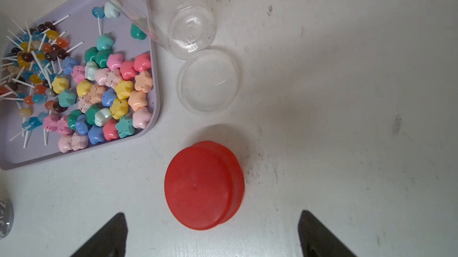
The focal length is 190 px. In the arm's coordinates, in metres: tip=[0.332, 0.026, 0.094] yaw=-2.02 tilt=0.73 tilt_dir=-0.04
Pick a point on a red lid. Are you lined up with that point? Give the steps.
Red lid: pixel (202, 185)
Where the gripper would land if lowered vertically: (233, 200)
Gap right in the picture: about -0.025 m
Gap up in the picture: about 0.009 m
Picture right, in the arm's axes = (cos(yaw), sin(yaw)) = (cos(-2.02), sin(-2.02)) = (-0.434, -0.901)
Picture up, in the arm's axes = (-sin(yaw), cos(yaw)) = (0.901, -0.434)
Move = gap right * picture right + gap up * picture up = -0.025 * (-0.434, -0.901) + 0.009 * (0.901, -0.434) = (0.019, 0.019) m
New position = tip + move = (0.332, 0.026) + (0.019, 0.019) = (0.351, 0.045) m
Length of the move = sqrt(0.019^2 + 0.019^2) = 0.027 m
Lined up (within 0.02 m)? 0.027 >= 0.02, so no
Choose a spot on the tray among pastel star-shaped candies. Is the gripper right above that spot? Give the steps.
Tray among pastel star-shaped candies: pixel (109, 92)
Where the gripper would land if lowered vertically: (233, 200)
Gap right in the picture: about -0.156 m
Gap up in the picture: about 0.103 m
Picture right, in the arm's axes = (cos(yaw), sin(yaw)) = (cos(-2.02), sin(-2.02)) = (-0.434, -0.901)
Picture up, in the arm's axes = (-sin(yaw), cos(yaw)) = (0.901, -0.434)
Move = gap right * picture right + gap up * picture up = -0.156 * (-0.434, -0.901) + 0.103 * (0.901, -0.434) = (0.161, 0.096) m
New position = tip + move = (0.332, 0.026) + (0.161, 0.096) = (0.493, 0.122) m
Length of the move = sqrt(0.161^2 + 0.096^2) = 0.187 m
Lined up (within 0.02 m)? 0.187 >= 0.02, so no
